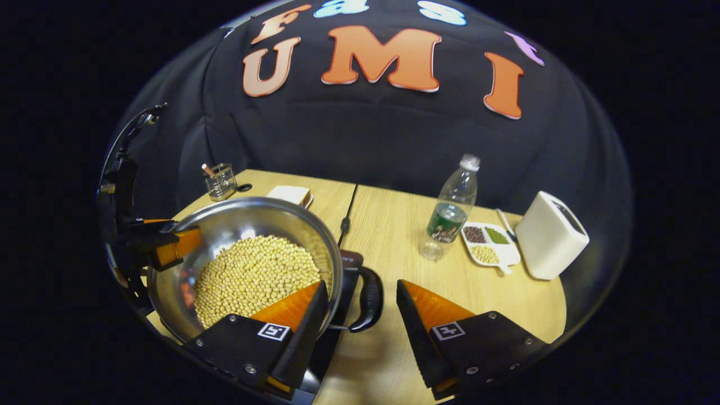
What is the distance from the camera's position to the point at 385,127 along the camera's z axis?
51.9cm

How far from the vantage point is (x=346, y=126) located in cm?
53.2

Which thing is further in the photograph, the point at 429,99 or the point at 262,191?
the point at 262,191

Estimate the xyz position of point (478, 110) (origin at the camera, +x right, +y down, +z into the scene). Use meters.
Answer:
(0.368, -0.343, 0.399)

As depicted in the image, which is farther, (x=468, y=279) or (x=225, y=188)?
(x=225, y=188)

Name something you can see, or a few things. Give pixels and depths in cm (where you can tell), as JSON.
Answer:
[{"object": "dark induction cooktop", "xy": [352, 261], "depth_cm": 27.8}, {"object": "water bottle", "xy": [453, 208]}]

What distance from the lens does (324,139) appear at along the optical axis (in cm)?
57.6

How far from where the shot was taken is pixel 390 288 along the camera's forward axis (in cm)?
28.6

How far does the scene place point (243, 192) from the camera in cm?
55.4

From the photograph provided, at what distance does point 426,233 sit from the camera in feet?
1.12

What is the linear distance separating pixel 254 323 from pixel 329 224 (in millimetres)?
370

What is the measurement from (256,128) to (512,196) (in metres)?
1.09

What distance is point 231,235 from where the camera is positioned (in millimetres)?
237

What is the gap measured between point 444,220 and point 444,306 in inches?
8.71

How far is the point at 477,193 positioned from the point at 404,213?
0.35 metres

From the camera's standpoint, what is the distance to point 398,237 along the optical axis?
0.40 metres

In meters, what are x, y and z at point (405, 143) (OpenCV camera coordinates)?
(0.144, -0.234, 0.544)

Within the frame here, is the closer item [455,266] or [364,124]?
[455,266]
